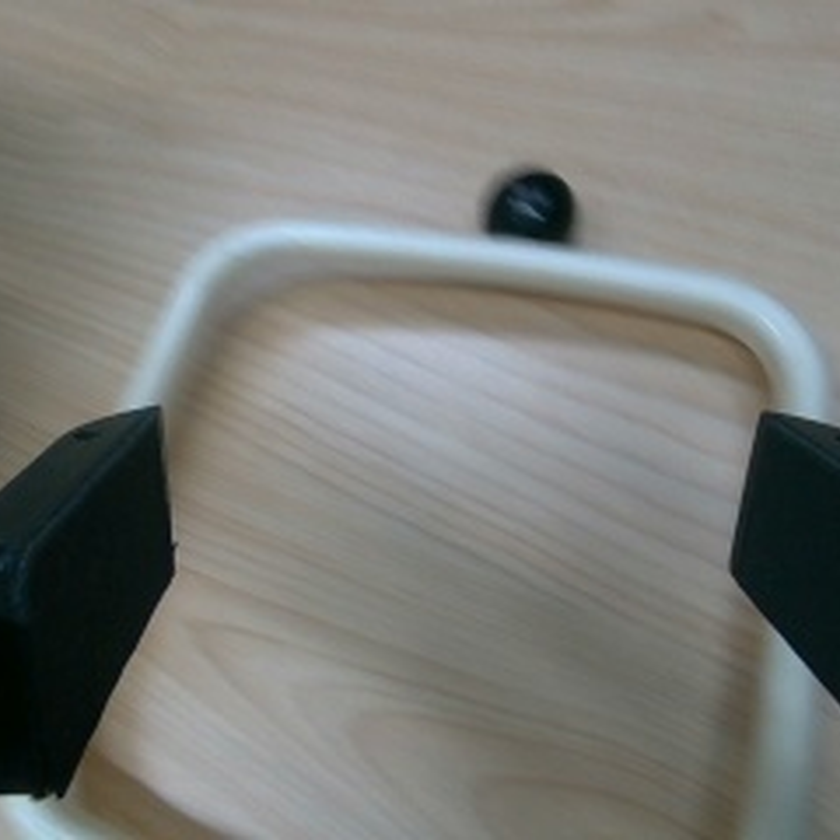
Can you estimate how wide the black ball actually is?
1.9 centimeters, roughly.

